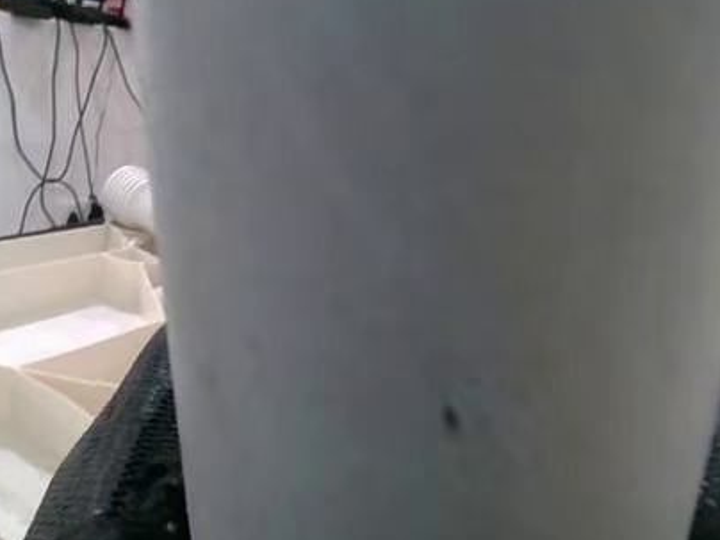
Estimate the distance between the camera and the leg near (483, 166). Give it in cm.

It's 5.2 centimetres away.

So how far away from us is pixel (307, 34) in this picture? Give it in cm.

It's roughly 5.1 centimetres from the lens.

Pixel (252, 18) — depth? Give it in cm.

The camera is 5.2 centimetres from pixel (252, 18).

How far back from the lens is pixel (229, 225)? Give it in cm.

6.0 centimetres from the camera.

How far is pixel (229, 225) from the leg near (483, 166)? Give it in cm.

2.2 centimetres

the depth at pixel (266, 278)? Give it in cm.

That's 5.9 centimetres.

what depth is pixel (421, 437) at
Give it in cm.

Maybe 6.1 centimetres.

